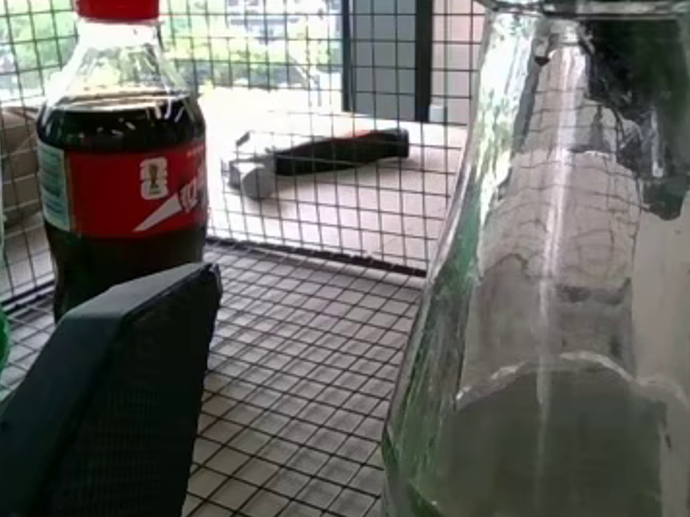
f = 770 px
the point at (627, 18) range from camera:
7.8 centimeters.
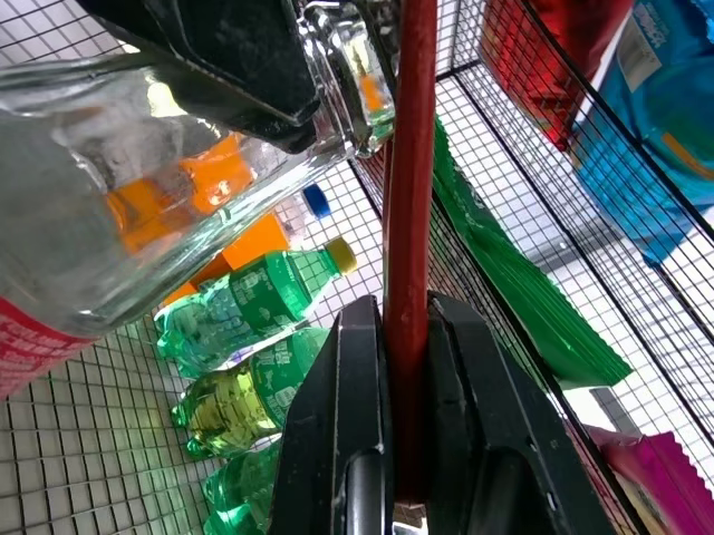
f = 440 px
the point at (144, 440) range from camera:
25.7 centimeters.
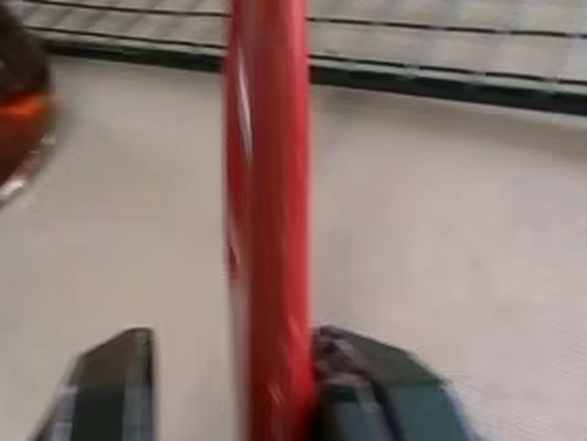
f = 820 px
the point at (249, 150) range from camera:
8.2 centimeters.
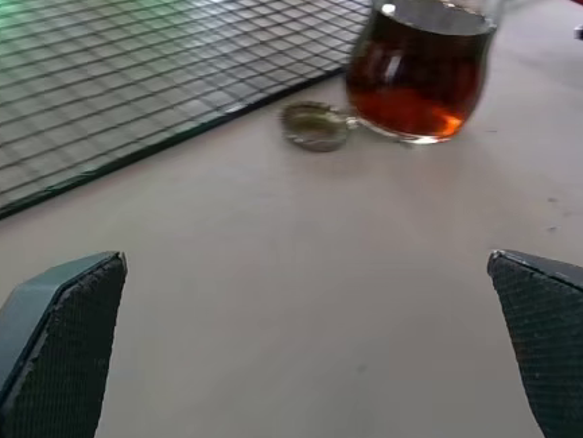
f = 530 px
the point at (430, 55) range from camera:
21.5 centimeters.
